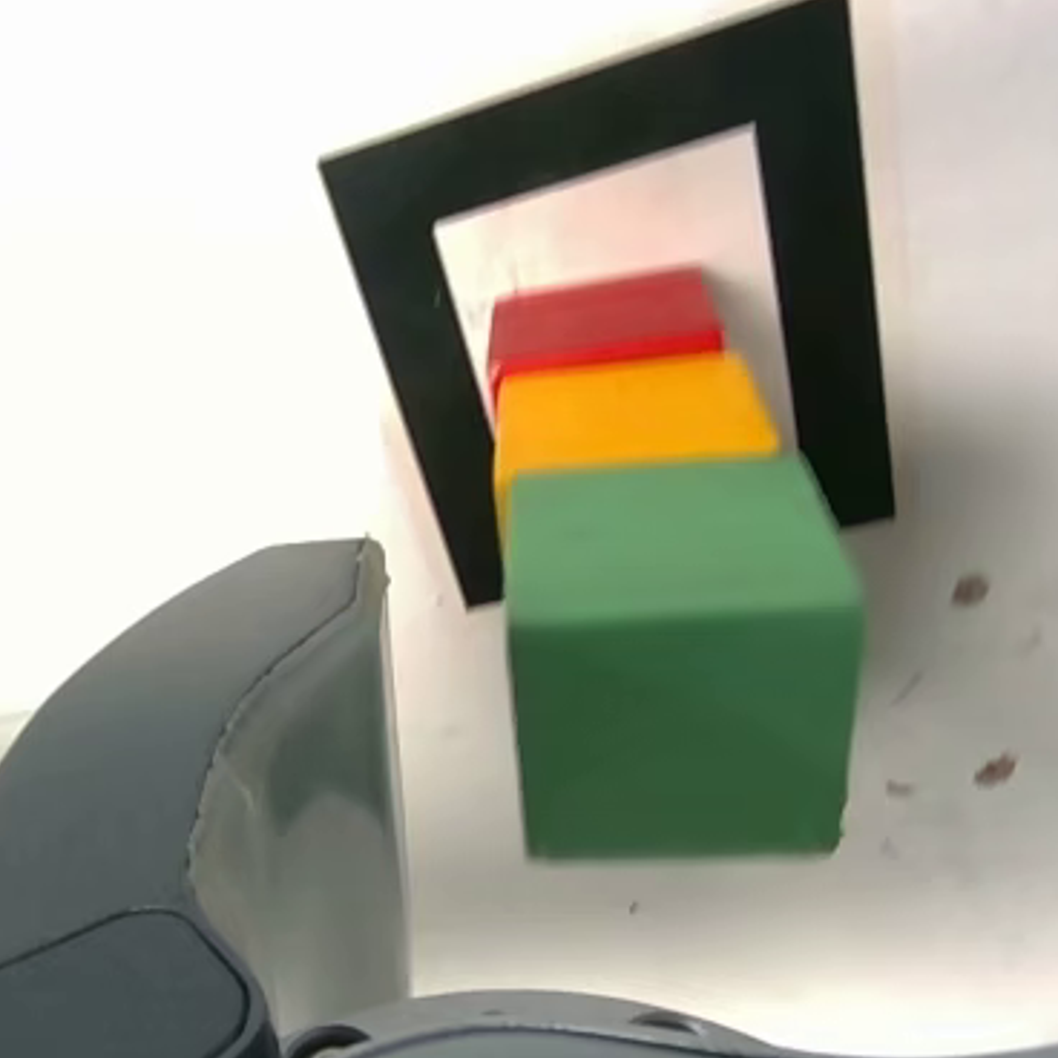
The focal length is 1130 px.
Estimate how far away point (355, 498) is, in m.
0.256
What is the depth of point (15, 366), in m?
0.248
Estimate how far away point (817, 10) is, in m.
0.191
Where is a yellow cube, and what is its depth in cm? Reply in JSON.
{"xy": [677, 406], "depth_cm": 17.3}
